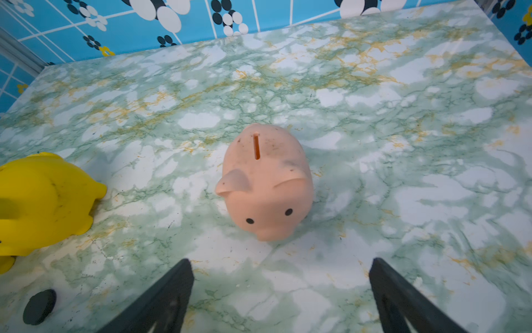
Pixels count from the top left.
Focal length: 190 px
**Width of the pink piggy bank please.**
It's about 10 centimetres across.

